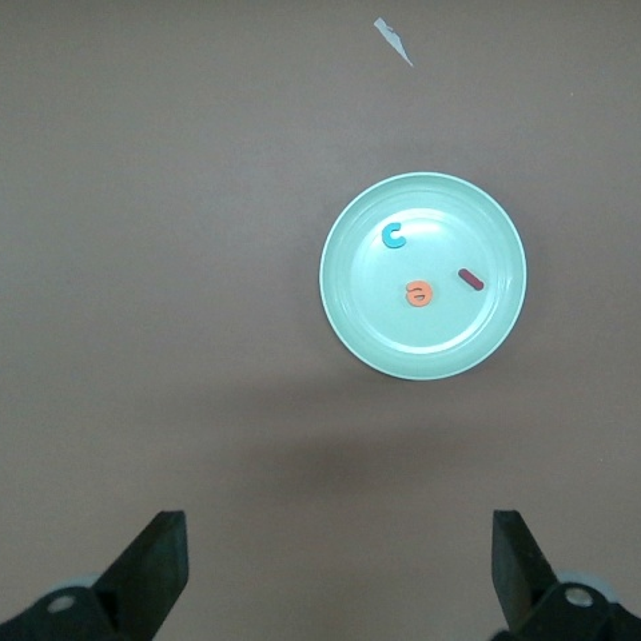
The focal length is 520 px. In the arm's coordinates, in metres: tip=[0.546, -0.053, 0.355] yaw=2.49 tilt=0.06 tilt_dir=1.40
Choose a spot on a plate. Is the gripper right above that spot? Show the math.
Plate: at (425, 227)
Where the gripper would land: (354, 343)
Gap right in the image ≈ 0.071 m
Gap up in the image ≈ 0.110 m
Image right, in the arm's axes = (cos(yaw), sin(yaw)) = (cos(2.49), sin(2.49)) = (-0.795, 0.606)
Image up, in the arm's axes = (-sin(yaw), cos(yaw)) = (-0.606, -0.795)
Move = gap right · image right + gap up · image up = 0.071 · (-0.795, 0.606) + 0.110 · (-0.606, -0.795) = (-0.123, -0.044) m
New position = tip + move = (0.546, -0.053) + (-0.123, -0.044) = (0.423, -0.097) m
Length of the move = √((-0.123)² + (-0.044)²) = 0.131 m
Lined up (within 0.02 m)? 0.131 ≥ 0.02, so no
